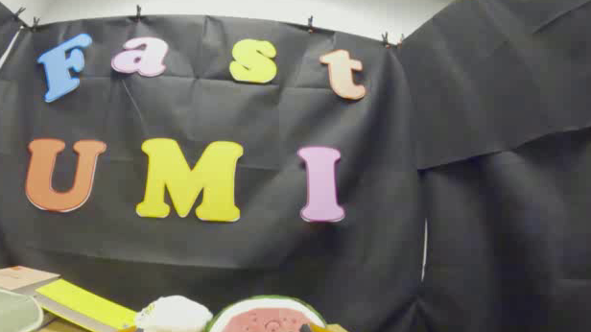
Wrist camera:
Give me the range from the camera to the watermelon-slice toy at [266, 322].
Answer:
The depth is 62.2 cm.
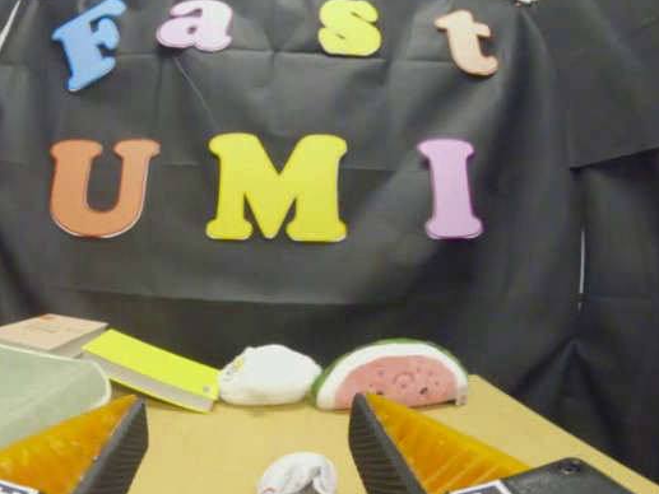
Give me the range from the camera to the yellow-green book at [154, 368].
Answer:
The depth is 66.7 cm.
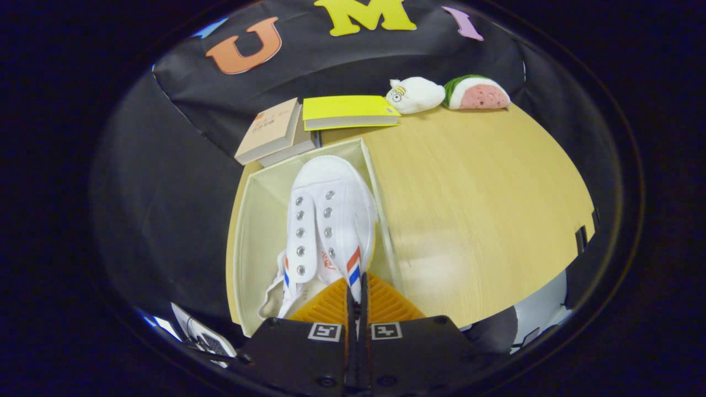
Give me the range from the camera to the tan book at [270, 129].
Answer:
The depth is 38.8 cm.
